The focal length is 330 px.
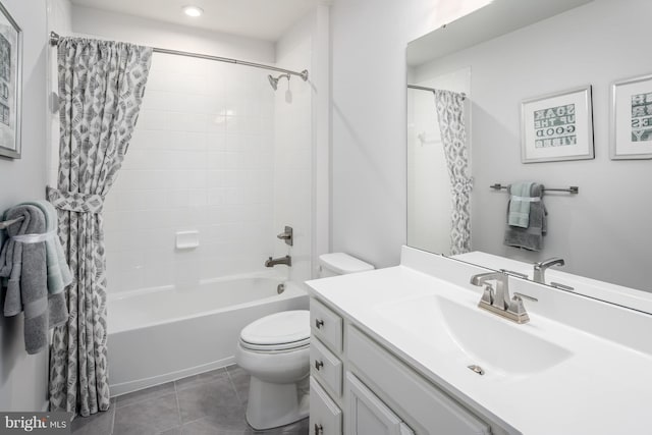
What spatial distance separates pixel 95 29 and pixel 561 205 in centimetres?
311

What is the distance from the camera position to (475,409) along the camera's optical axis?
66 centimetres

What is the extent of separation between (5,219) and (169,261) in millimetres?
1593

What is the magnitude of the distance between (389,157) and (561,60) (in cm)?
87

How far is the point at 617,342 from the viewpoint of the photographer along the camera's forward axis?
35.2 inches

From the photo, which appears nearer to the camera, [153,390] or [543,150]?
[543,150]

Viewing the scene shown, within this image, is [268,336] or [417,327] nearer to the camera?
[417,327]

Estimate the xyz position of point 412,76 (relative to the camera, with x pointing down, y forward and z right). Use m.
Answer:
(-0.69, 1.62, 0.42)

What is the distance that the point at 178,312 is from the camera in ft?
8.93

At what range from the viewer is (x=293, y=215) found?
277 cm

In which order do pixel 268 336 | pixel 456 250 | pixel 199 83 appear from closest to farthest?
pixel 456 250 < pixel 268 336 < pixel 199 83

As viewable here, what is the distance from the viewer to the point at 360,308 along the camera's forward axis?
1.12m

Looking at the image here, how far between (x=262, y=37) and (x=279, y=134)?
88cm

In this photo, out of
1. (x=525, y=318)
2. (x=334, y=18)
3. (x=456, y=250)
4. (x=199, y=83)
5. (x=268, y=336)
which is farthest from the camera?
(x=199, y=83)

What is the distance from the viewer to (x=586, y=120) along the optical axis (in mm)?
997

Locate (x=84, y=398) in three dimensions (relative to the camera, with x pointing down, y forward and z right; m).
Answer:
(0.95, 1.74, -1.27)

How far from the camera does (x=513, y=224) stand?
1205mm

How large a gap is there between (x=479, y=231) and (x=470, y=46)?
0.76 meters

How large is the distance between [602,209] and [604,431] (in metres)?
0.66

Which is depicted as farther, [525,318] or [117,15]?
[117,15]

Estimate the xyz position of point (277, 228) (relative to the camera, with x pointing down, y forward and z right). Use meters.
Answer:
(0.11, 3.11, -0.46)

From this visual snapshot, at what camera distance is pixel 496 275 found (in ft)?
3.63

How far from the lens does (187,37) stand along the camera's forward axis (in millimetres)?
2723
